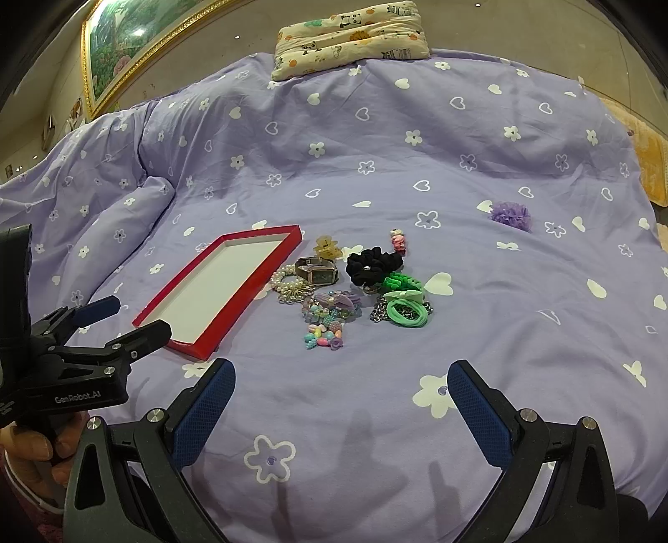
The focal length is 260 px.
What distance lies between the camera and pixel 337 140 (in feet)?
1.886

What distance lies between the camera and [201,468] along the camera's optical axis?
0.153 meters

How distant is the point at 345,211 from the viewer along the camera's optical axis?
0.478 metres

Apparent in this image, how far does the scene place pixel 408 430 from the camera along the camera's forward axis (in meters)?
0.160

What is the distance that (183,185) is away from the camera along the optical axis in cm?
73.1

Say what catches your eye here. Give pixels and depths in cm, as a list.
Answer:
- jewelry (339, 300): 27.4 cm
- bed (459, 176): 47.9 cm

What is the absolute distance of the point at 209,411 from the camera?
8.1 cm

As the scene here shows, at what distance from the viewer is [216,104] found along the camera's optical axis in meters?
0.551

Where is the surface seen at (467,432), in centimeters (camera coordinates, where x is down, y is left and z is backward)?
(10.5, -9.3, -14.8)

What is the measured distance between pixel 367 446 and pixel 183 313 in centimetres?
34.7

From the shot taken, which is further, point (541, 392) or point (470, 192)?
point (470, 192)

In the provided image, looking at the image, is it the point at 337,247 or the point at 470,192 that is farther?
the point at 470,192

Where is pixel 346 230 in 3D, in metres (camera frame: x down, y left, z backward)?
(-0.096, -0.012, -0.434)

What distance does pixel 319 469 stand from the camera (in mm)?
150

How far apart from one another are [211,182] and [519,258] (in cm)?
79.4

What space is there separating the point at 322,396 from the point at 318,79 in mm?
734

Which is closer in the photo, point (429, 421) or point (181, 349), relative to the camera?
point (429, 421)

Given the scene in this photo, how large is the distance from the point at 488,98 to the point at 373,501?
735mm
